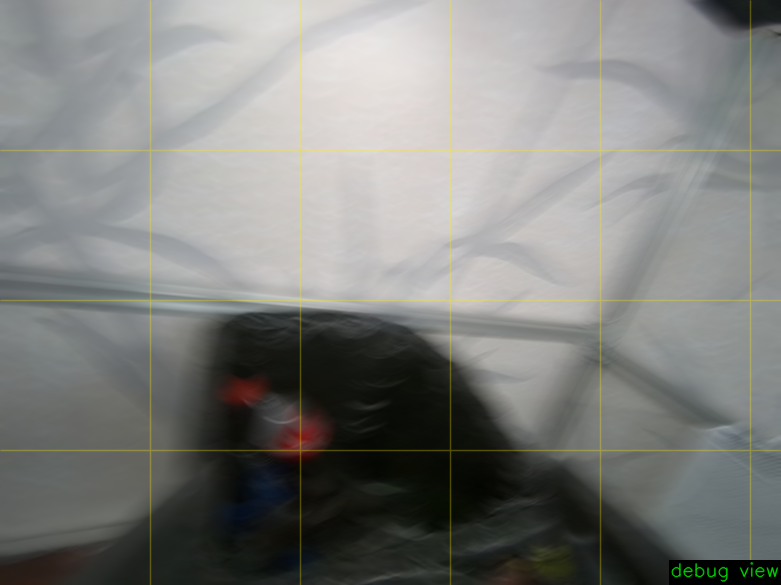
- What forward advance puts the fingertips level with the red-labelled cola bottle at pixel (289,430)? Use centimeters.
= 23.6
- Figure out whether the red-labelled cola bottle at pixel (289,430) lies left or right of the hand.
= left
